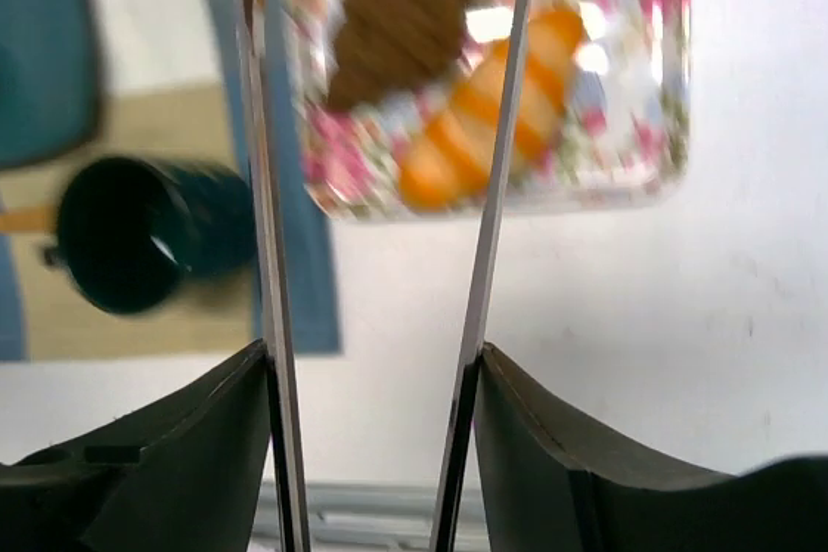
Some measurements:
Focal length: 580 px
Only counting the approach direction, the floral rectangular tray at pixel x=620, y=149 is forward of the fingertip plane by 18.1cm.
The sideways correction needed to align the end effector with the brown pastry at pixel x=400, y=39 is 0.6cm to the right.
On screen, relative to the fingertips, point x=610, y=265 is higher.
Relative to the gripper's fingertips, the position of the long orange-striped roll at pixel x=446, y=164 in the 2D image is higher.
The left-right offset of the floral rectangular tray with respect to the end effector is 12.7cm to the right.
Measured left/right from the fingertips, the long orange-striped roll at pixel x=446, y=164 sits 3.0cm to the right.
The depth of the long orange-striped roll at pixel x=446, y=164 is 30.4cm.
